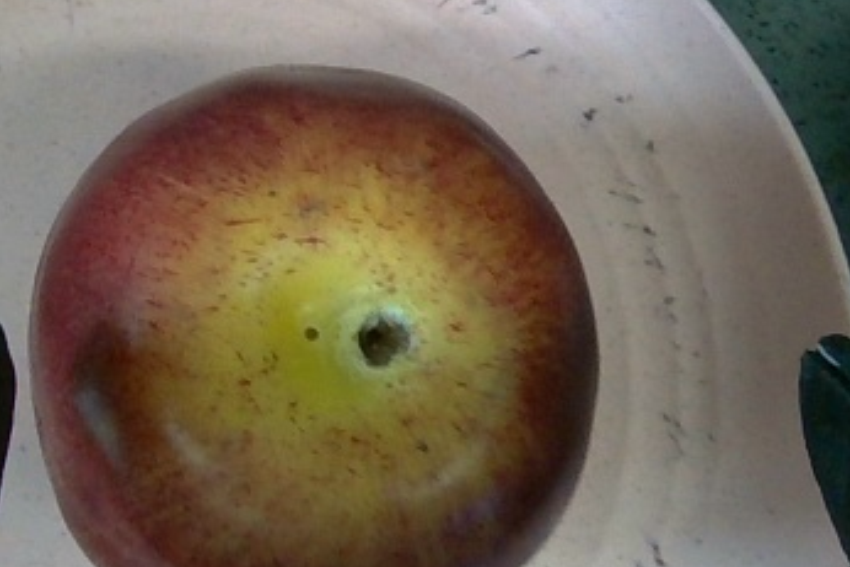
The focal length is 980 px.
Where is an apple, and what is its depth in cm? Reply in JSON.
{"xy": [318, 354], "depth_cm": 10.9}
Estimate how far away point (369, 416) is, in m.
0.107
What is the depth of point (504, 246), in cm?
11.4
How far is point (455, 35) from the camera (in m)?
0.211
